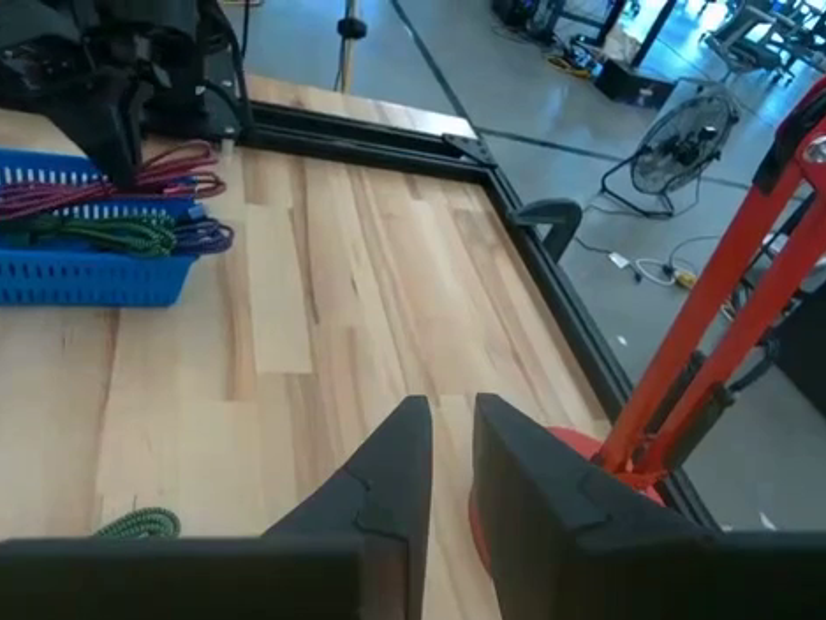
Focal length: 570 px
### The blue basket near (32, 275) is on the left or the right of the end effector?
left

### How far in front of the tool tip does the blue basket sit along the gripper's pointing direction, ignoring sideways offset?
about 9.9 inches

